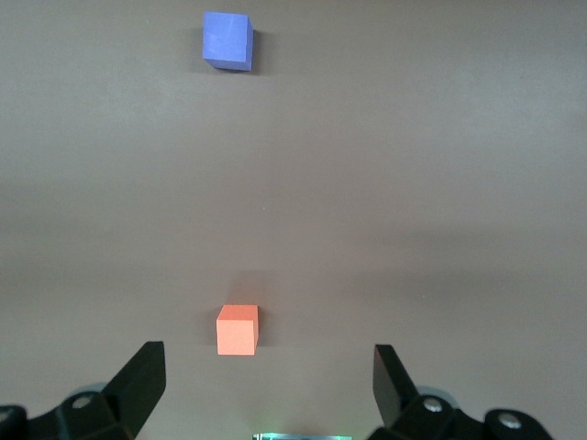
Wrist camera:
Which way and how far, on each of its three axes, should the hand travel to reach the blue block?
A) 8 centimeters to the left; 26 centimeters down; 36 centimeters forward
B) 8 centimeters to the left; 26 centimeters up; 36 centimeters forward
C) 8 centimeters to the right; 26 centimeters down; 36 centimeters forward
D) 8 centimeters to the right; 26 centimeters up; 36 centimeters forward
Answer:
B
